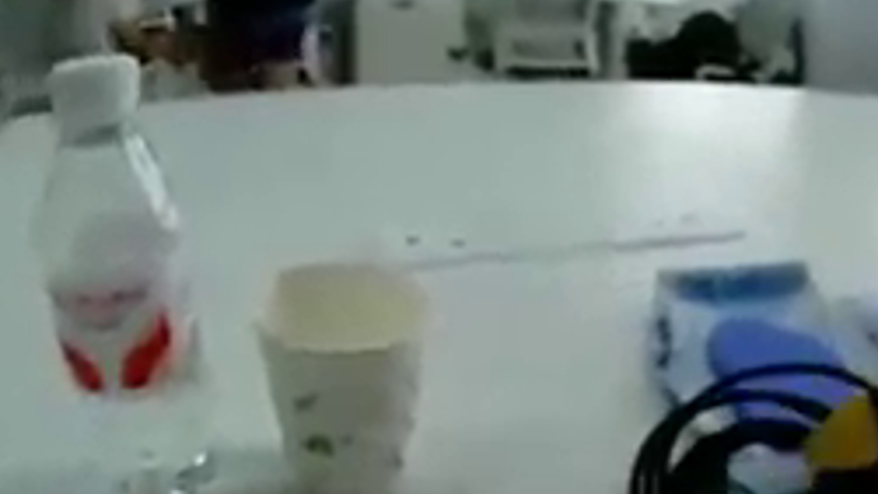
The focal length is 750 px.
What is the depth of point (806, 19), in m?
1.41
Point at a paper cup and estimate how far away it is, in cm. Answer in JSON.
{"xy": [341, 390], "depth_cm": 25.2}
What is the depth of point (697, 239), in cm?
56.7
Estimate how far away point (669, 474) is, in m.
0.30
